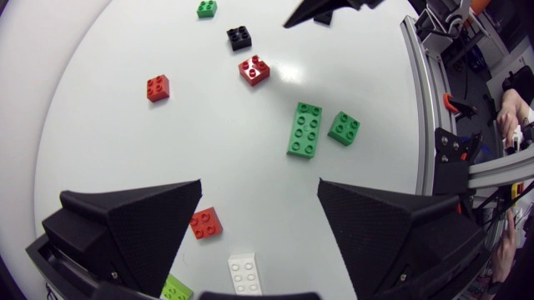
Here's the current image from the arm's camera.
Is the green two-by-four plastic brick at [306, 121] more than 6 cm in width?
a: No
b: Yes
Answer:
a
How far do you reckon the green two-by-four plastic brick at [306, 121] is from the long green brick at [177, 288]?
a: 70.2 cm
b: 28.0 cm
c: 44.3 cm
Answer:
b
